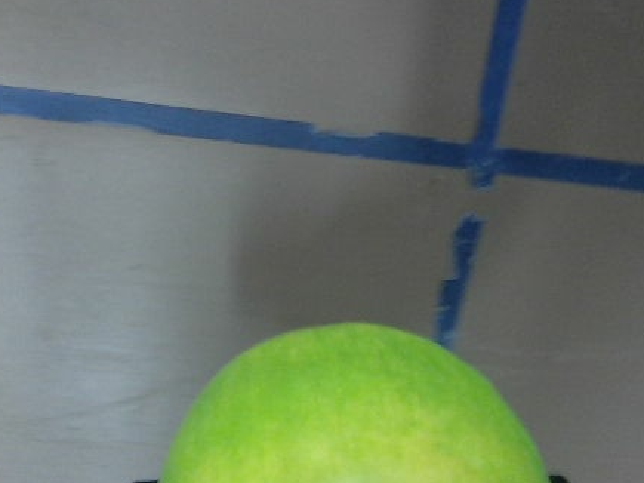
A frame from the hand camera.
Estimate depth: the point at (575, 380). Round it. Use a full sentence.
The estimated depth of the point at (575, 380) from the camera is 28 centimeters.
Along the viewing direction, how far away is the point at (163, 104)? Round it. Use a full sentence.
In camera coordinates, the point at (163, 104) has a depth of 24 centimeters.
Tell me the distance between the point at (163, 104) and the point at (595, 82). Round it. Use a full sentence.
The actual distance between the point at (163, 104) and the point at (595, 82) is close to 16 centimeters.
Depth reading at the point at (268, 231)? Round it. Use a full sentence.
The camera sees the point at (268, 231) at a depth of 26 centimeters.
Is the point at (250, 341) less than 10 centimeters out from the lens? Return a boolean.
False
